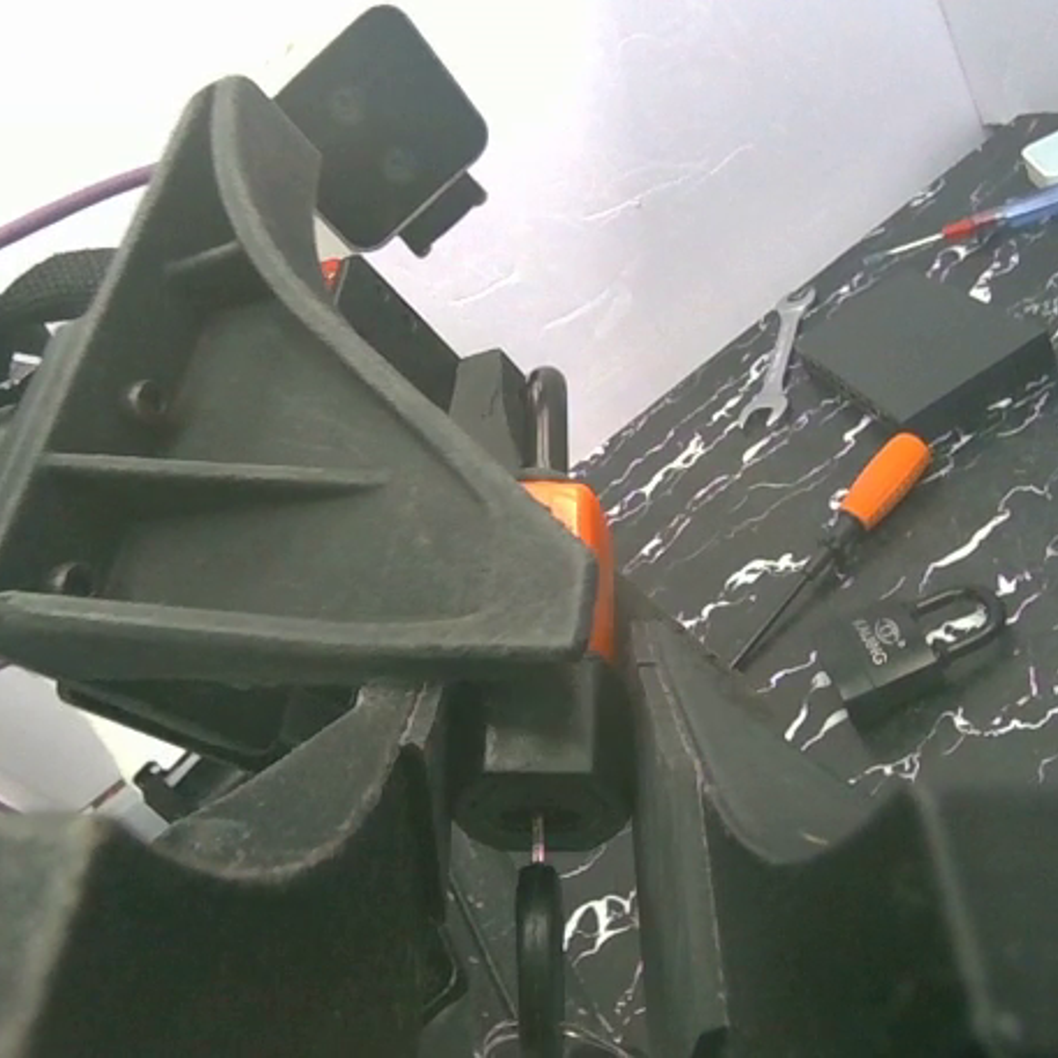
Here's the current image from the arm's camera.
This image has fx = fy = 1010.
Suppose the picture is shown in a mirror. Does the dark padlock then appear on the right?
no

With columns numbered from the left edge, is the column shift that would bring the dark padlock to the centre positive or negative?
negative

